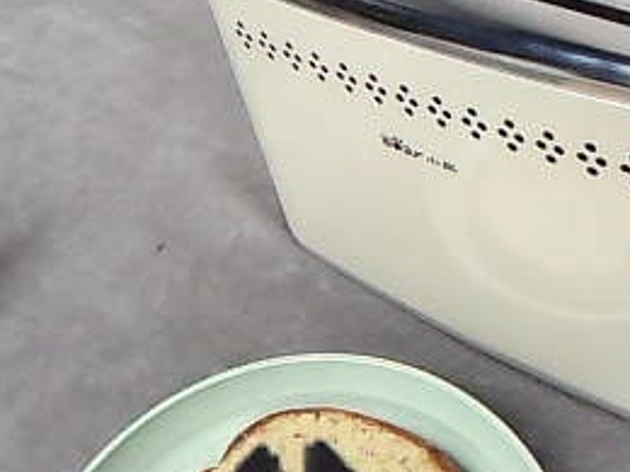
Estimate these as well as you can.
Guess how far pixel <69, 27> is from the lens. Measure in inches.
Estimated at 28.3 in.
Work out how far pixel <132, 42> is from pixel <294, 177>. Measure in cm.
Estimated: 27.1 cm.
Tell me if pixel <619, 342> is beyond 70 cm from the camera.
no
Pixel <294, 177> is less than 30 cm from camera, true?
no
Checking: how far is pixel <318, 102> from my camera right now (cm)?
That's 39.9 cm.
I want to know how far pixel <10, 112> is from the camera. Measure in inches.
Estimated at 26.2 in.
